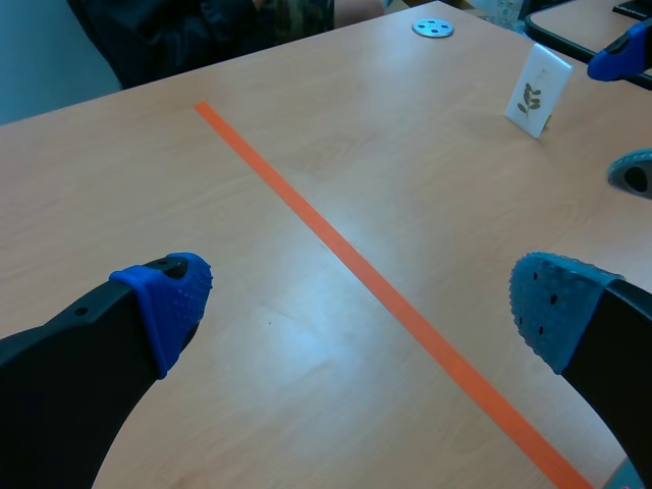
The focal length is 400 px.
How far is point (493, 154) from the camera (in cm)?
47.0
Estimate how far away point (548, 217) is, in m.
0.411
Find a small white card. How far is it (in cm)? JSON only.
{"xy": [535, 91], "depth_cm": 48.9}
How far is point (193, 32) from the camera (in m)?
0.739
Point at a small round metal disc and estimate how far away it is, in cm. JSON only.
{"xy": [432, 29], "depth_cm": 66.3}
